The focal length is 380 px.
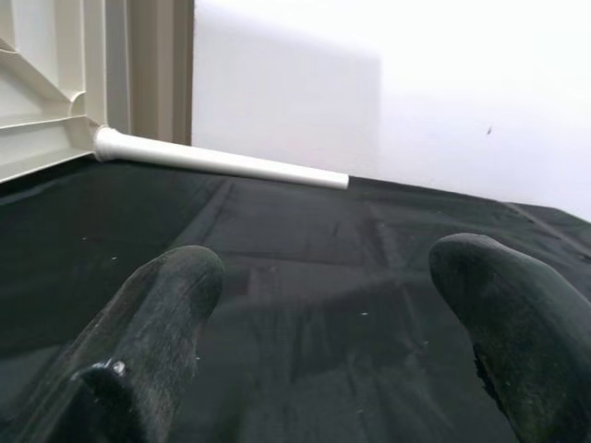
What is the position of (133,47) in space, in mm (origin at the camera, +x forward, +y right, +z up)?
(647, -282, 295)

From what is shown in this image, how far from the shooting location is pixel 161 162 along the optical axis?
1.837 feet

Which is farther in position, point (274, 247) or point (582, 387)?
point (274, 247)

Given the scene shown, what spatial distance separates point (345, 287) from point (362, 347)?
0.074 metres

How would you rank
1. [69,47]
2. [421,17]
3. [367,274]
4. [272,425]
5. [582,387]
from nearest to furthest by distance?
[582,387], [272,425], [367,274], [69,47], [421,17]

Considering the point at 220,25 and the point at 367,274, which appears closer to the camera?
the point at 367,274

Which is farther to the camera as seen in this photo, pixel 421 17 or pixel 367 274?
pixel 421 17

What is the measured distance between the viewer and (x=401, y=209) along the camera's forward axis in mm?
535

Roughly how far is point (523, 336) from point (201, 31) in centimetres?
69.2

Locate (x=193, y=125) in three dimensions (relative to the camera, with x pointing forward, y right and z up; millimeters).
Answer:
(687, -188, 169)

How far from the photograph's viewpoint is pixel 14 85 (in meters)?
0.355

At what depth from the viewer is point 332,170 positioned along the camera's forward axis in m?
0.704

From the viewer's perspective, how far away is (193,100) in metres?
0.674

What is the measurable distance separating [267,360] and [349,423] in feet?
0.183

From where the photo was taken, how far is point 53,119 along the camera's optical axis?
1.336 feet

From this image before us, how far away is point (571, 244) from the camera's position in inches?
19.60

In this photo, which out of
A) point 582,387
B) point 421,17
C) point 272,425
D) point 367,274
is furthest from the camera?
point 421,17

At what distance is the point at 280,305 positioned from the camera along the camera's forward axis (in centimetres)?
25.9

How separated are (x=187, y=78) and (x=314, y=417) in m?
0.627

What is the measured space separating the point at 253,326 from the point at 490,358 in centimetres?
17.6

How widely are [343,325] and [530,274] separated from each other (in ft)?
0.620

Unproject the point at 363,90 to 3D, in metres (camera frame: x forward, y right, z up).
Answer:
(0.657, 0.120, 0.222)

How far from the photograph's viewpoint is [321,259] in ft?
1.122
